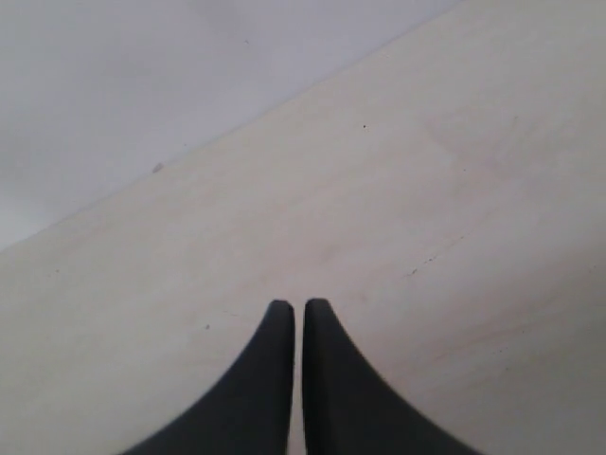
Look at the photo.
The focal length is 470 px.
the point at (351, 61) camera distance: 0.64 metres
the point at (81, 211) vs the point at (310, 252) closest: the point at (310, 252)
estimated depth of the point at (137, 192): 0.65 metres
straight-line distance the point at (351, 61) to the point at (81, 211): 0.45 metres
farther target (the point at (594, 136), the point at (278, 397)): the point at (594, 136)
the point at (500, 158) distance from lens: 0.37 metres
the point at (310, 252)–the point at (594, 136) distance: 0.23 metres
